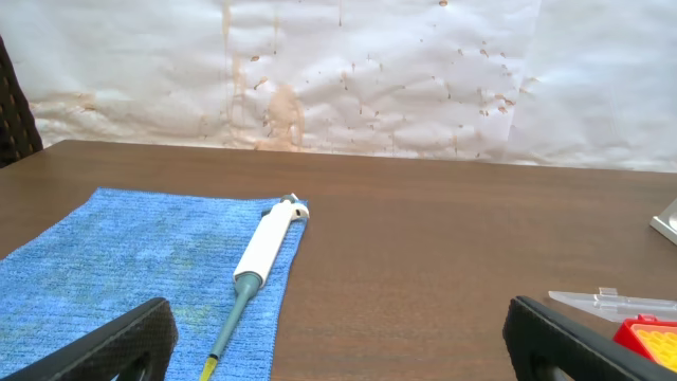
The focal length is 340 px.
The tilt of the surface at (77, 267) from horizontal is 0°.
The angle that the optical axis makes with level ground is 30°.
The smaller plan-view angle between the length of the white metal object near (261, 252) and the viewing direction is 14°.
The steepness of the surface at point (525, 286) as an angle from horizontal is 0°.
